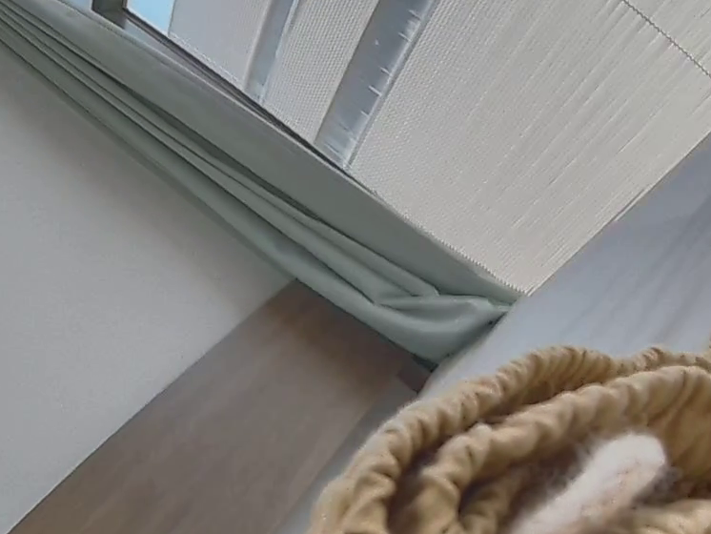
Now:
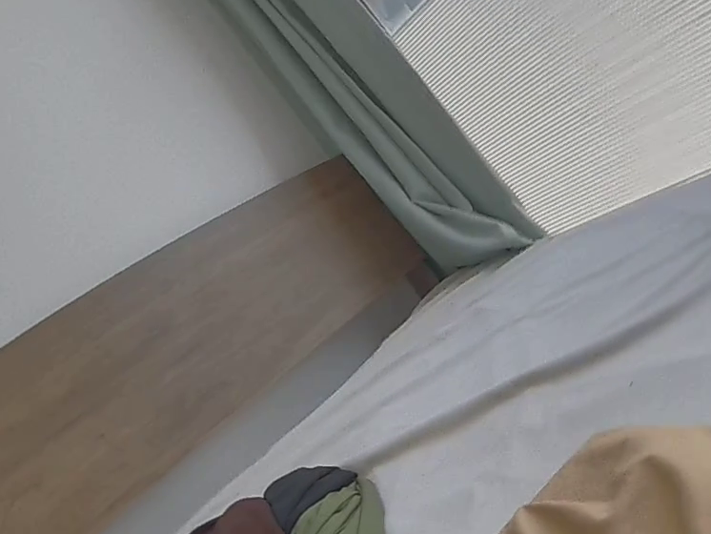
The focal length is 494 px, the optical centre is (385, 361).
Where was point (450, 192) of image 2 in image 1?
[412, 283]
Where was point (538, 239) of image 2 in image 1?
[515, 303]
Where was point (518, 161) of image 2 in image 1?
[472, 230]
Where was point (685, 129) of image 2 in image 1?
[628, 136]
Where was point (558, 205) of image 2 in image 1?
[527, 261]
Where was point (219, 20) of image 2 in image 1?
[152, 178]
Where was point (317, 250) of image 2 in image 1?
[294, 380]
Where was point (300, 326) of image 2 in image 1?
[292, 464]
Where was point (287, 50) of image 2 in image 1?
[217, 189]
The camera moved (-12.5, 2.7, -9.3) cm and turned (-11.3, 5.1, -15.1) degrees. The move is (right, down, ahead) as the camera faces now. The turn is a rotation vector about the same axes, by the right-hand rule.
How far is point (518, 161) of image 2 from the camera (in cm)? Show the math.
Match in image 1: (472, 230)
Lens distortion: too large to triangulate
Depth by eye ~ 115.1 cm
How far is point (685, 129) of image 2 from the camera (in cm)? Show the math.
Match in image 1: (628, 136)
Lens distortion: too large to triangulate
Depth by eye ~ 90.1 cm
